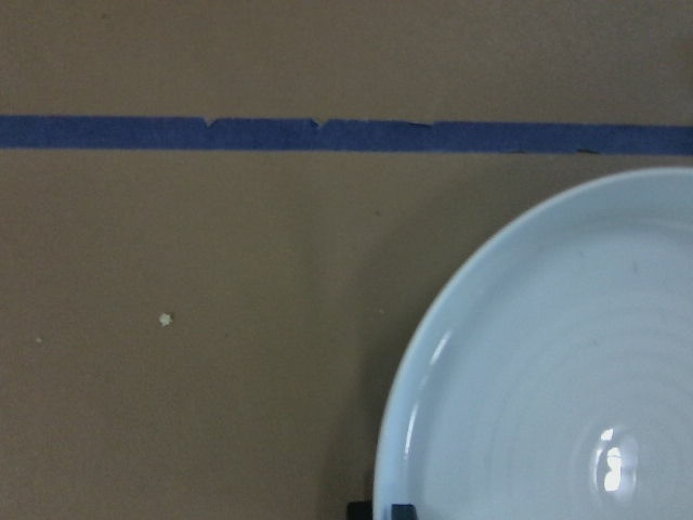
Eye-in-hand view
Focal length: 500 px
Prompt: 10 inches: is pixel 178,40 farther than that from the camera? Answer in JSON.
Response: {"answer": false}

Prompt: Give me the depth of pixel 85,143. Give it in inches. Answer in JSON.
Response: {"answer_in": 5.8}

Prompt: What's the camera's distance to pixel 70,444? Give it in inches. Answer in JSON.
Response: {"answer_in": 5.8}

